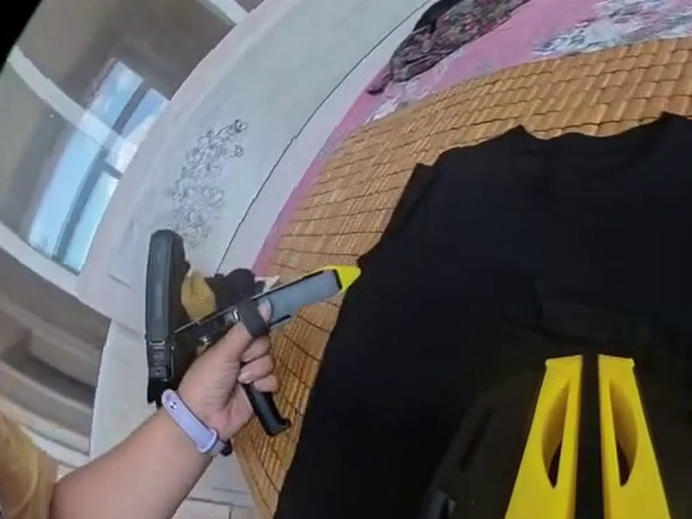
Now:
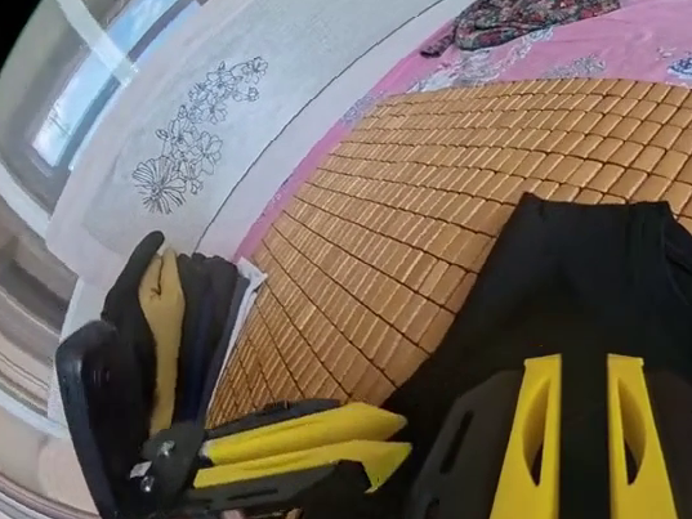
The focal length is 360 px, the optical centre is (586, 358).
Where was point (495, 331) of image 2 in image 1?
[413, 237]
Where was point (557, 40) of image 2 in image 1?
[465, 55]
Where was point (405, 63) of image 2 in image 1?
[358, 103]
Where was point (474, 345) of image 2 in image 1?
[401, 249]
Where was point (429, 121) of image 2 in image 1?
[382, 138]
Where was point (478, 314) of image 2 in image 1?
[404, 232]
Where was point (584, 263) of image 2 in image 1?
[462, 182]
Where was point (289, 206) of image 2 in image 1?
[287, 229]
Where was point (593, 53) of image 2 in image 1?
[490, 56]
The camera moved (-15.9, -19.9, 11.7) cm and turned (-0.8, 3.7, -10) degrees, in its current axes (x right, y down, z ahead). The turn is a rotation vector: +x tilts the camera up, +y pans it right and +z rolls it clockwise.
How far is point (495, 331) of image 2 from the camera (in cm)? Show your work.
Match in image 1: (413, 237)
Lens distortion: too large to triangulate
Estimated depth ≈ 33.5 cm
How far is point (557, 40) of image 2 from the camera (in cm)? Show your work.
Match in image 1: (465, 55)
Lens distortion: too large to triangulate
Estimated depth ≈ 61.6 cm
